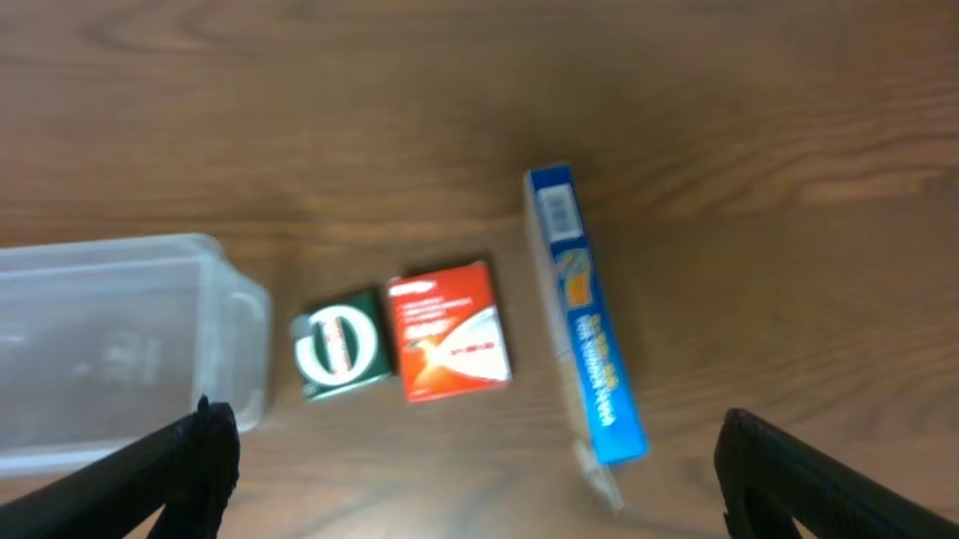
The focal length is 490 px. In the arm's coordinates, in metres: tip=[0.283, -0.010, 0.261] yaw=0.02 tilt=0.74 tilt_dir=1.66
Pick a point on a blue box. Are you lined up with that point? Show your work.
Blue box: pixel (580, 328)
Spot straight below the gripper: (499, 428)
Gap right in the image ≈ 0.047 m
Gap up in the image ≈ 0.054 m
Image right, in the arm's axes = (cos(yaw), sin(yaw)) = (cos(0.02), sin(0.02)) = (1.000, 0.020)
Image up, in the arm's axes = (-sin(yaw), cos(yaw)) = (-0.020, 1.000)
Move = gap right * image right + gap up * image up = 0.047 * (1.000, 0.020) + 0.054 * (-0.020, 1.000) = (0.046, 0.055) m
New position = tip + move = (0.283, -0.010) + (0.046, 0.055) = (0.329, 0.045) m
Distance to move = sqrt(0.046^2 + 0.055^2) = 0.072 m
Lined up (within 0.02 m)? 0.072 >= 0.02, so no
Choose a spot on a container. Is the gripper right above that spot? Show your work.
Container: pixel (135, 316)
Spot straight below the gripper: (499, 428)
Gap right in the image ≈ -0.289 m
Gap up in the image ≈ 0.083 m
Image right, in the arm's axes = (cos(yaw), sin(yaw)) = (cos(0.02), sin(0.02)) = (1.000, 0.020)
Image up, in the arm's axes = (-sin(yaw), cos(yaw)) = (-0.020, 1.000)
Move = gap right * image right + gap up * image up = -0.289 * (1.000, 0.020) + 0.083 * (-0.020, 1.000) = (-0.291, 0.077) m
New position = tip + move = (0.283, -0.010) + (-0.291, 0.077) = (-0.008, 0.067) m
Distance to move = sqrt((-0.291)^2 + 0.077^2) = 0.301 m
Lined up (within 0.02 m)? 0.301 >= 0.02, so no
